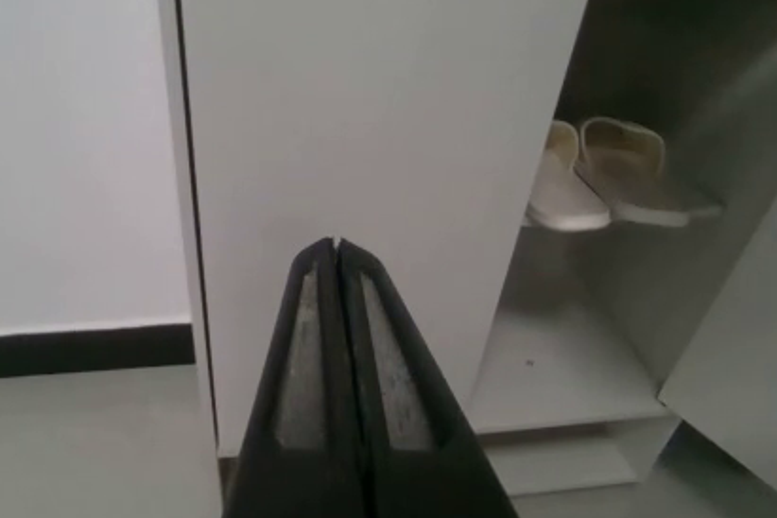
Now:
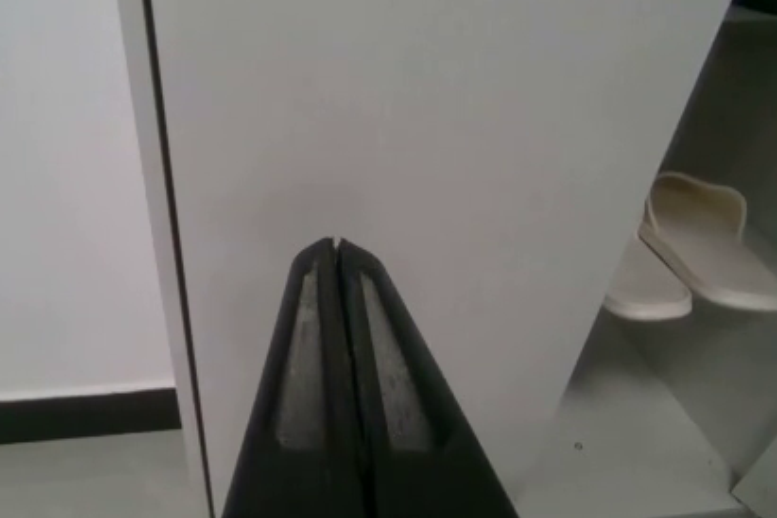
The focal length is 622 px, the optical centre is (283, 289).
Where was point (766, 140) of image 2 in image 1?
[681, 94]
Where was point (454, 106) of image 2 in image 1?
[404, 31]
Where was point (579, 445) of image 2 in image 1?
[530, 361]
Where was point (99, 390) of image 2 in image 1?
[110, 324]
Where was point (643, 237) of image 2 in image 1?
[576, 169]
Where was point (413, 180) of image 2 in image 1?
[375, 90]
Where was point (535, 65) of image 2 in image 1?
[463, 0]
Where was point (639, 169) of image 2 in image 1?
[548, 87]
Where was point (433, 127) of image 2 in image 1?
[389, 47]
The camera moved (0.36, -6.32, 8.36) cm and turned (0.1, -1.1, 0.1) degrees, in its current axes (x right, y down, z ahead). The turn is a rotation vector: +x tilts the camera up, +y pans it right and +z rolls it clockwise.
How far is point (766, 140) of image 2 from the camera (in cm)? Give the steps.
Match in image 1: (681, 94)
Lens distortion: too large to triangulate
Depth by eye: about 46.6 cm
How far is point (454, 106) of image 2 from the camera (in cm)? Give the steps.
Match in image 1: (404, 31)
Lens distortion: small
With the camera's turn undone = (404, 31) rotated by (-0.1, 1.1, -0.1) degrees = (416, 31)
Shift in y = 31 - 106 = -75 px
Pixels from centre = 31 - 289 = -258 px
Depth = (focal length * move down - pixels from centre * move ahead) / shift = (622 * (-6.32) - (-258) * 8.36) / (-75) = (-3931.04 - (-2156.88)) / (-75) = -1774.16 / (-75) = 23.7 cm
